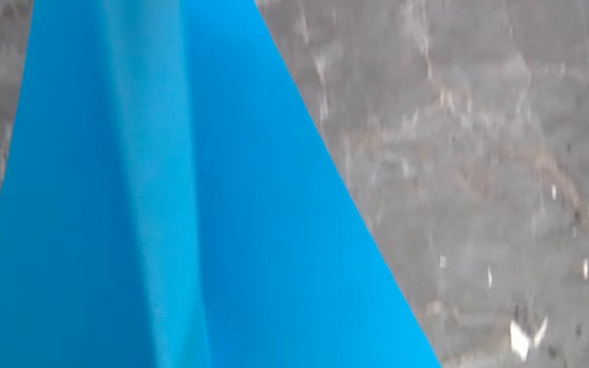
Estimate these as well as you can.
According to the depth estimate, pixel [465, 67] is 5.5 in from the camera.
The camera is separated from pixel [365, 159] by 5.1 in.
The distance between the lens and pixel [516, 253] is 5.7 in.
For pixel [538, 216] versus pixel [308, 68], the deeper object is pixel [538, 216].
